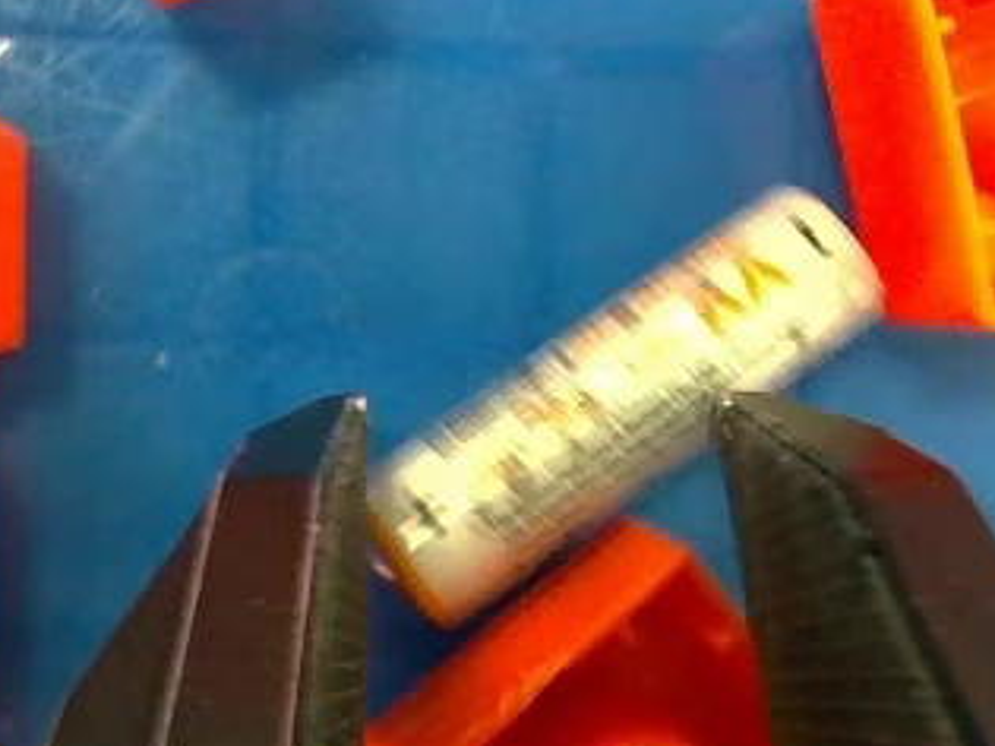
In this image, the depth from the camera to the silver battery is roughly 113 millimeters.
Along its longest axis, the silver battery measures 53 millimeters.
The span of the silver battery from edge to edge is 16 millimeters.
